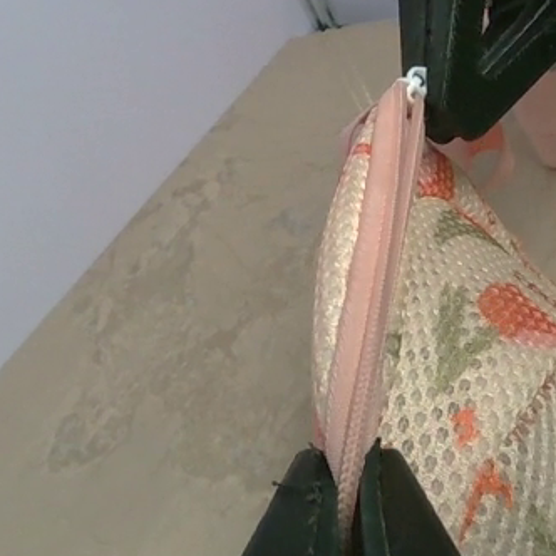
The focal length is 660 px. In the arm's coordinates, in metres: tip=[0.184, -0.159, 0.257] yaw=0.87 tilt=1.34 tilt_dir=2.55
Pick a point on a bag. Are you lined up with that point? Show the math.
Bag: at (451, 357)
Spot straight below the gripper: (349, 486)
Offset right in the picture ≈ 0.018 m
Offset up in the picture ≈ 0.023 m
Picture right, in the arm's axes = (cos(yaw), sin(yaw)) = (cos(0.87), sin(0.87)) = (0.645, 0.764)
Picture up, in the arm's axes = (-sin(yaw), cos(yaw)) = (-0.764, 0.645)
Move = offset right × picture right + offset up × picture up = 0.018 × (0.645, 0.764) + 0.023 × (-0.764, 0.645) = (-0.006, 0.029) m
Goal = tip + move = (0.184, -0.159) + (-0.006, 0.029) = (0.178, -0.130) m
Length of the move = √((-0.006)² + 0.029²) = 0.030 m
Lined up (within 0.02 m)? 0.030 ≥ 0.02, so no
